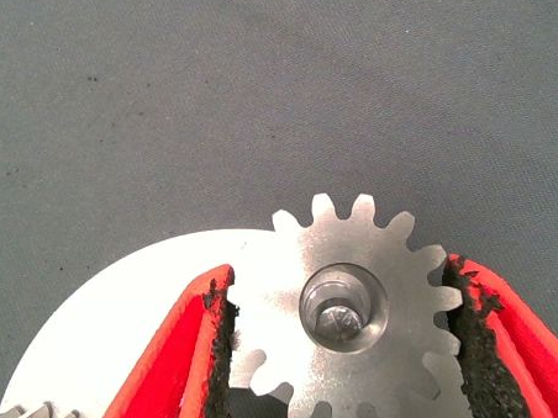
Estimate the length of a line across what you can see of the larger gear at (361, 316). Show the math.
Real size ≈ 3.3 cm
Edge pixels: (240, 316), (433, 316)
Apparent size = 433 - 240 = 193 px
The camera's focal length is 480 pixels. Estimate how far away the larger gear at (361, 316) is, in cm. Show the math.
Distance from the camera = focal length * real size / apparent size = 480 * 3.3 / 193 = 8.2 cm
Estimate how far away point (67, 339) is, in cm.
13.2
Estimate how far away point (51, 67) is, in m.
0.15
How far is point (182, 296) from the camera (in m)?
0.08
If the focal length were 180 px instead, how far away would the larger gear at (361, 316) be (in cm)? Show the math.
Distance from the camera = focal length * real size / apparent size = 180 * 3.3 / 193 = 3.1 cm
